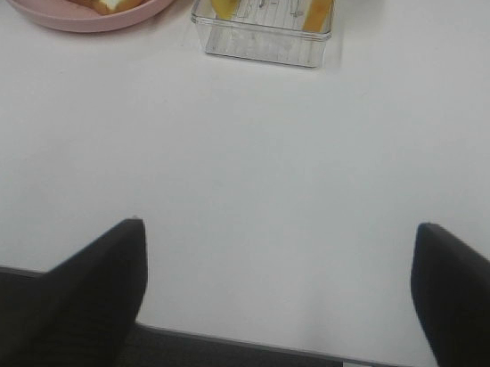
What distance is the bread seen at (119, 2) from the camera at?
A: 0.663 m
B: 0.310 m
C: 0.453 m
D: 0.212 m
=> C
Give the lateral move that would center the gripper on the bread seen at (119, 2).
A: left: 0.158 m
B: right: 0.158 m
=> A
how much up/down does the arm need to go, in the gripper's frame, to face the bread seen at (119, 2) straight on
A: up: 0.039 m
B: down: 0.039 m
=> A
